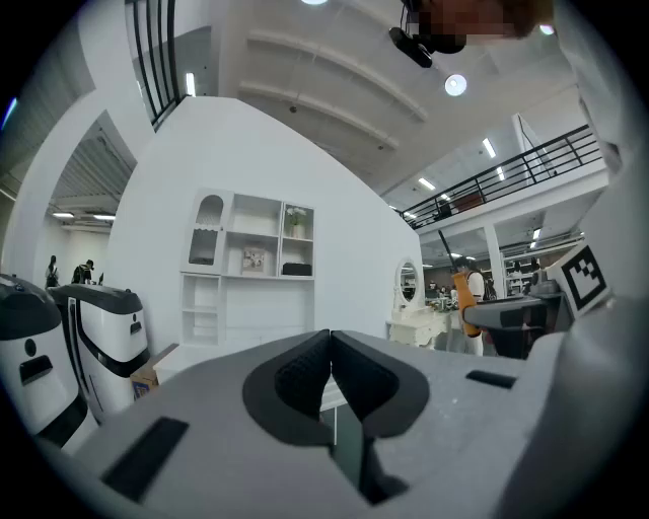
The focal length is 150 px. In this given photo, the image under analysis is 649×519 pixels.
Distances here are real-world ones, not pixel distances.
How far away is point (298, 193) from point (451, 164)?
5.19 meters

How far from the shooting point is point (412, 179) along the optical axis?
4389 millimetres

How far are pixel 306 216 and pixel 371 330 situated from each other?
1.41 meters

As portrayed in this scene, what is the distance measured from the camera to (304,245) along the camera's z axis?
1.33 m

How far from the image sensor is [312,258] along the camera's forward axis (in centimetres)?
121.1

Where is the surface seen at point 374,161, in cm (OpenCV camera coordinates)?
(159.3, -312.8, 437.8)

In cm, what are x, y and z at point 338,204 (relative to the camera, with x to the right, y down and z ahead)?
(14.2, -60.8, 168.0)

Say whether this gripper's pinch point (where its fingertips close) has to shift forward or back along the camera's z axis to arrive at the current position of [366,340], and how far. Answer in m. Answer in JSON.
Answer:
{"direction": "back", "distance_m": 0.022}

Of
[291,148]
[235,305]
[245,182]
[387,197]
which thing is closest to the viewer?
[235,305]

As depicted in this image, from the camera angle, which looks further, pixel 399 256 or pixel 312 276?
pixel 399 256

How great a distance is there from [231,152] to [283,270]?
1324mm

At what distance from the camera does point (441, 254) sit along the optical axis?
4963 mm

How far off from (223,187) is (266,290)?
100.9 cm

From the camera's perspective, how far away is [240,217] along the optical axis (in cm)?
123.2

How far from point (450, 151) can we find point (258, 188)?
4.79 meters

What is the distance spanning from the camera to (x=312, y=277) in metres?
1.19

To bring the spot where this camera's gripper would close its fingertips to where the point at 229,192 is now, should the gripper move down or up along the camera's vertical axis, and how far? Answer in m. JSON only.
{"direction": "up", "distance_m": 0.549}

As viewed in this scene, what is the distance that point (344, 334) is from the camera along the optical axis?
0.10 meters

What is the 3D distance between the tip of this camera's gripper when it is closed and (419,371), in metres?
0.07

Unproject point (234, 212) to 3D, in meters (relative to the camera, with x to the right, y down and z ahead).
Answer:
(-0.786, -0.393, 1.185)

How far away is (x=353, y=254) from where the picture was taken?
1651mm

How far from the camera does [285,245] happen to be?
132.9 centimetres

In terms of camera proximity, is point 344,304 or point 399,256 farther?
point 399,256

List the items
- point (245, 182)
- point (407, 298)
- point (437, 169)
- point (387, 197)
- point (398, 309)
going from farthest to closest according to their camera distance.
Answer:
point (387, 197) → point (437, 169) → point (407, 298) → point (398, 309) → point (245, 182)

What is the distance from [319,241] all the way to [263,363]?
144.3 centimetres

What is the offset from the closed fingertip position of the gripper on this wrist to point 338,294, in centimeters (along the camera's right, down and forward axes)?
(11.6, 31.2, 137.7)

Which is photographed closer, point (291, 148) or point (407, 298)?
point (291, 148)
